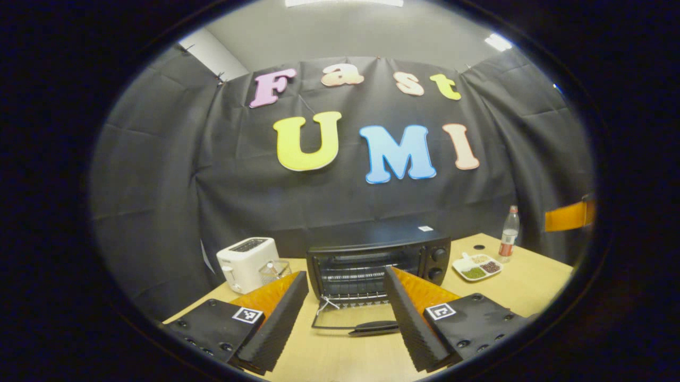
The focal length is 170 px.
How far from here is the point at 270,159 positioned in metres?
0.747

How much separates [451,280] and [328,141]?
80.2 cm

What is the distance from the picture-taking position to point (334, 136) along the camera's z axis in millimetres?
757

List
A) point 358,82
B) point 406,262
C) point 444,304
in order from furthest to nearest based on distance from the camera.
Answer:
1. point 358,82
2. point 406,262
3. point 444,304

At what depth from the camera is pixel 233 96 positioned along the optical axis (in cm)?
78.7

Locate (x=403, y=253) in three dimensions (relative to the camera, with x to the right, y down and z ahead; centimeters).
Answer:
(20.9, 22.6, 50.4)

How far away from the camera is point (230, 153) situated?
0.749 metres

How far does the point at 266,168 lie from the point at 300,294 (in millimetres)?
737

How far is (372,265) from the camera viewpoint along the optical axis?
503 millimetres

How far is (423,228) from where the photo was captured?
1.385ft

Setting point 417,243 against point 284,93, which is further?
point 284,93

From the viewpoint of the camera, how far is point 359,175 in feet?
2.413

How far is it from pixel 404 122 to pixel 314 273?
2.797ft

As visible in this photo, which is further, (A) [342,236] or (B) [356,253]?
(A) [342,236]

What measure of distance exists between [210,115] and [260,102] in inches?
13.95

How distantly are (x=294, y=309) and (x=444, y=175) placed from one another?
85.4 centimetres

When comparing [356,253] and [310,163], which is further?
[310,163]

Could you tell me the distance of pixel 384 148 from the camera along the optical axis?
0.742m

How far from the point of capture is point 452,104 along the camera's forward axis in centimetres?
76.7

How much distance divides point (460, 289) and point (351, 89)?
3.695ft

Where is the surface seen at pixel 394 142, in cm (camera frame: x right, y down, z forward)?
(25.6, -27.3, 74.3)

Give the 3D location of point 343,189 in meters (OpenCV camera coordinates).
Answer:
(0.016, -0.021, 0.733)

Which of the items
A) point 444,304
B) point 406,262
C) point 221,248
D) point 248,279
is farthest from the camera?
point 221,248
